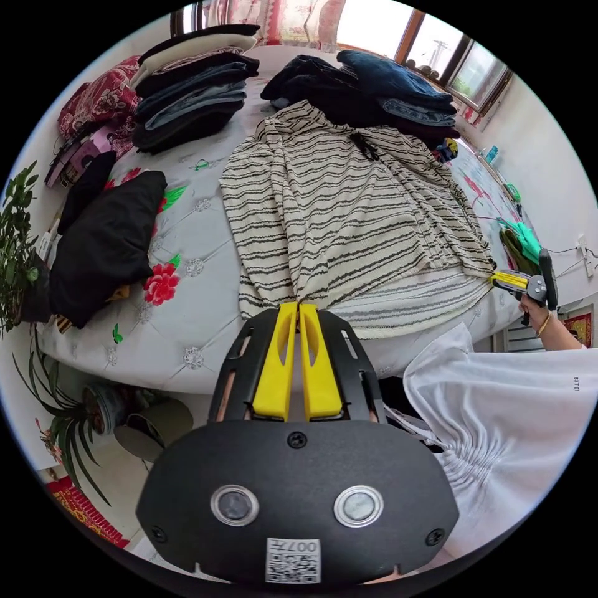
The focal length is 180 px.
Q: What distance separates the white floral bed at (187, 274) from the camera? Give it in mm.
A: 264 mm
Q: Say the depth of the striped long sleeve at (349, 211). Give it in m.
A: 0.293 m
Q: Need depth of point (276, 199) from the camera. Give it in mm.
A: 291 mm
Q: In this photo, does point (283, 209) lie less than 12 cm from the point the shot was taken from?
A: no
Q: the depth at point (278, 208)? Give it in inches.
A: 11.4 in
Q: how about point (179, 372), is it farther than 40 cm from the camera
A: no
